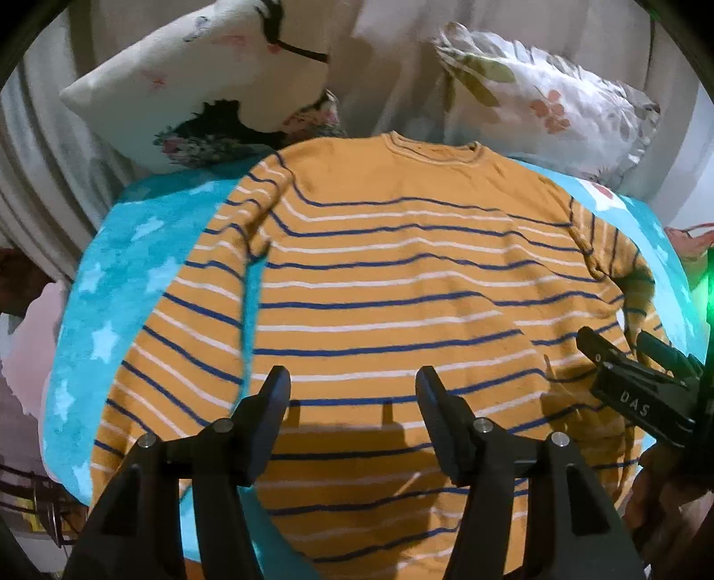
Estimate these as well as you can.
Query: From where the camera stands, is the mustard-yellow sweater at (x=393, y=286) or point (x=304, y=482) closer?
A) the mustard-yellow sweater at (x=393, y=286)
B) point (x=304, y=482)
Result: B
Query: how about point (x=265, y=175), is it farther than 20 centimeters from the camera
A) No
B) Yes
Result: B
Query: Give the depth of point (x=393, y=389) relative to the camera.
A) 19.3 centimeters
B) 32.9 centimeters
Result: A
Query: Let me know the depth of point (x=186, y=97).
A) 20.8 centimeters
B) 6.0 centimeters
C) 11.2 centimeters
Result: A
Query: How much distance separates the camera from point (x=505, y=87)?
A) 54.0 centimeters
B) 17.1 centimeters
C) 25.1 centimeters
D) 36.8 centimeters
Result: C
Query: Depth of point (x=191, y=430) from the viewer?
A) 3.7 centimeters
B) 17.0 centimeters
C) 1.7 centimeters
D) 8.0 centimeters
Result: B
